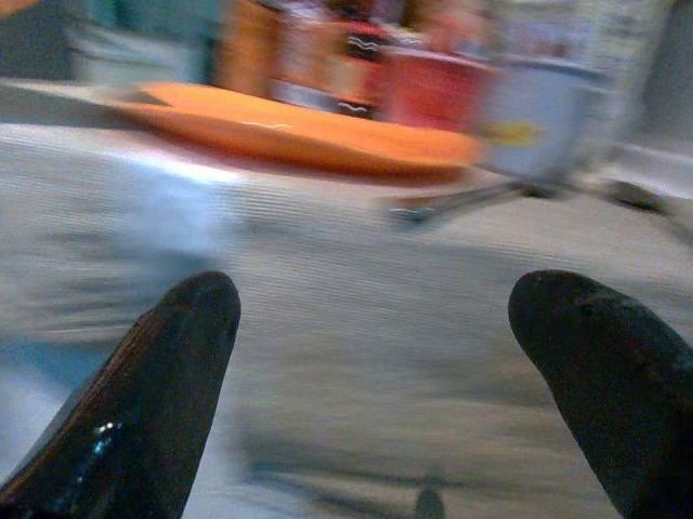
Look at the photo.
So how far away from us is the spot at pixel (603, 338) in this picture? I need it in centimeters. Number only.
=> 7.1
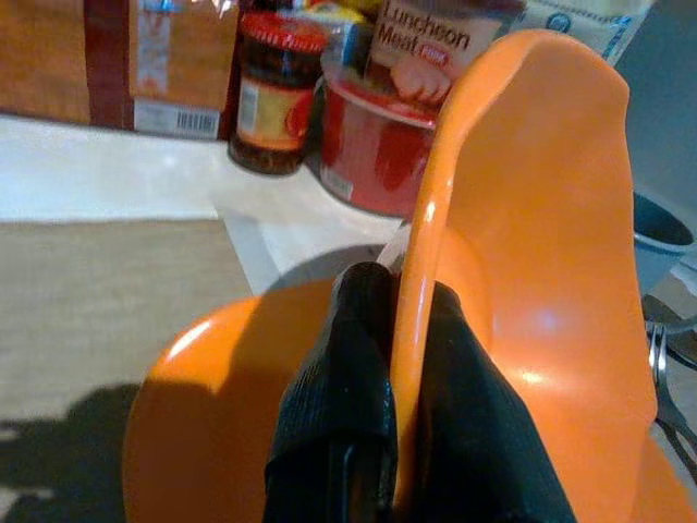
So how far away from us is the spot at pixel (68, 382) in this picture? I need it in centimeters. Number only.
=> 17.1
